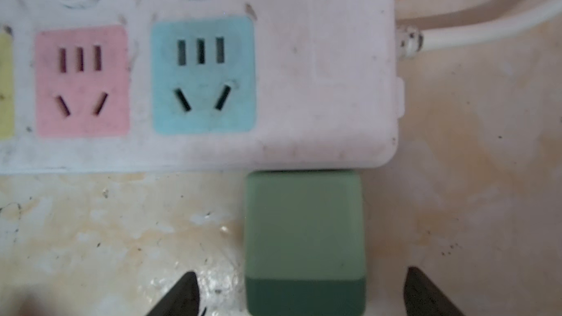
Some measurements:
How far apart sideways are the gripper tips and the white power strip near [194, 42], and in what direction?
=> My estimate is 3.4 centimeters left.
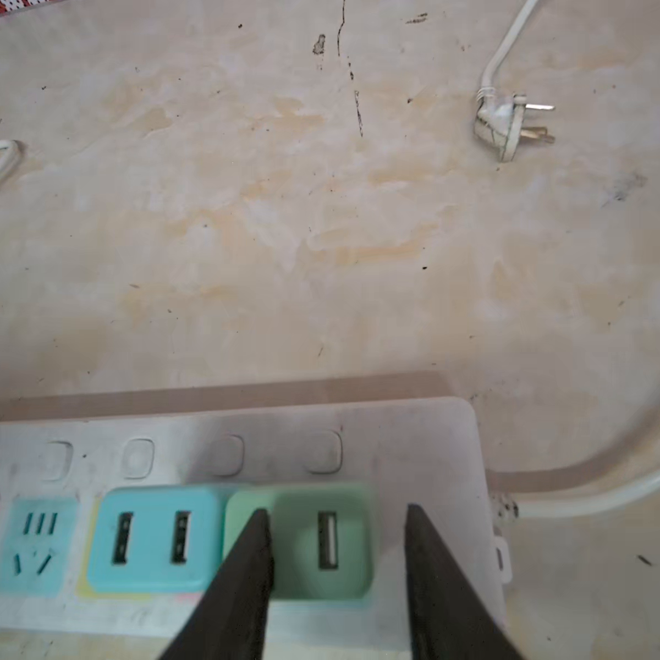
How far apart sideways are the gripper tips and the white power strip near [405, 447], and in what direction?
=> My estimate is 2.8 centimeters right.
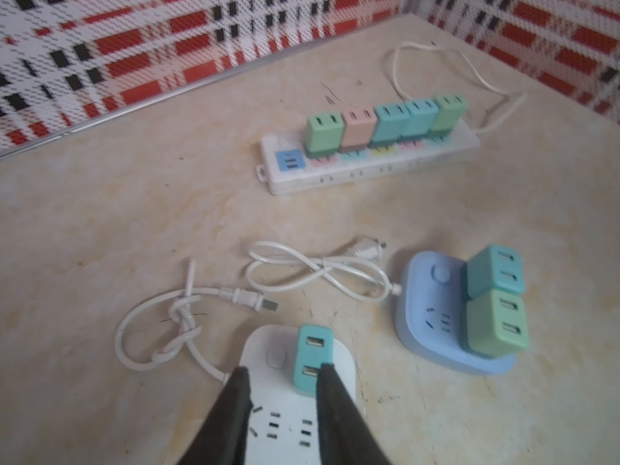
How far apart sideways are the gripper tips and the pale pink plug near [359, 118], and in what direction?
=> My estimate is 9.3 centimeters right.
